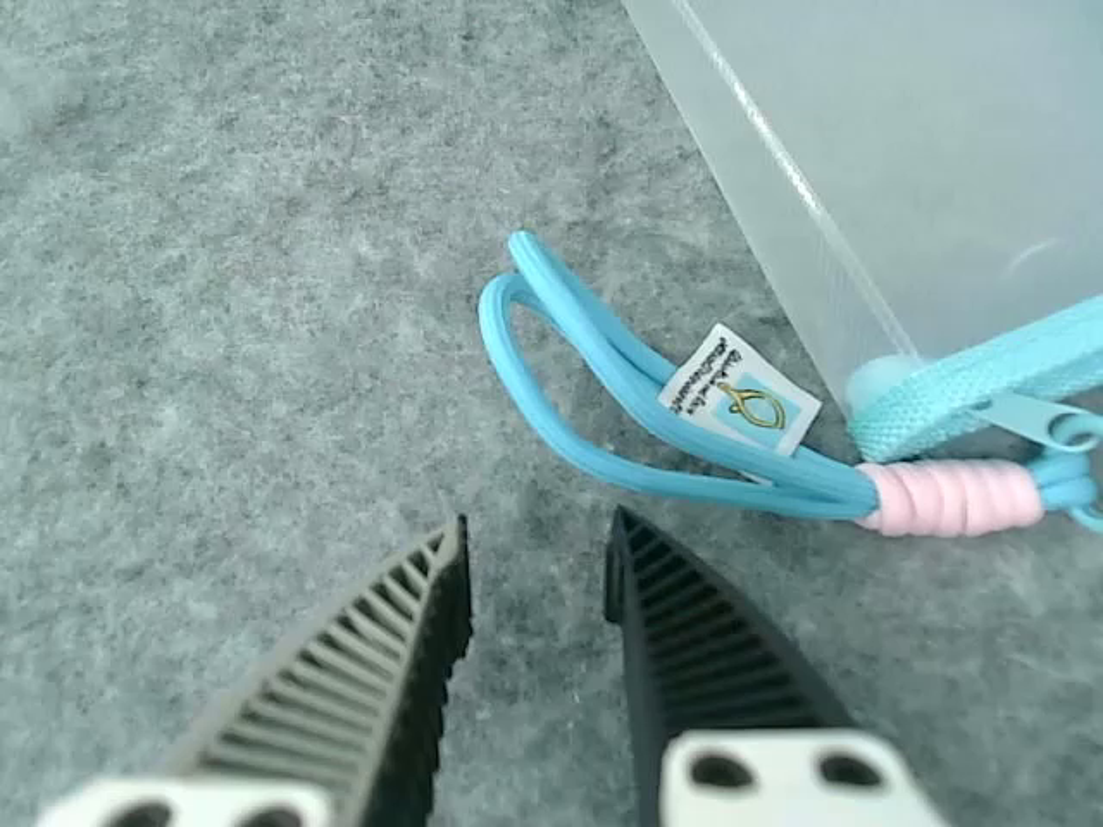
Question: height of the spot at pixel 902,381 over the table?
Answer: ~0.8 inches

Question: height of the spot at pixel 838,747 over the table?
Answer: ~3.1 inches

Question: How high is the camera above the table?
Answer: ~6.4 inches

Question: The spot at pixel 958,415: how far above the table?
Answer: ~0.8 inches

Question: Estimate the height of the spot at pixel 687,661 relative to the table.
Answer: ~2.5 inches

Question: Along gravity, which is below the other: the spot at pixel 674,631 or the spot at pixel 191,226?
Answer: the spot at pixel 191,226

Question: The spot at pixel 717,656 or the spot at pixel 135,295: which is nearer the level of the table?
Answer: the spot at pixel 135,295

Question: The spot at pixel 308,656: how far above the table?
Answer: ~2.5 inches

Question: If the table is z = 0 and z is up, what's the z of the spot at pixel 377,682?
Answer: ~2.7 inches

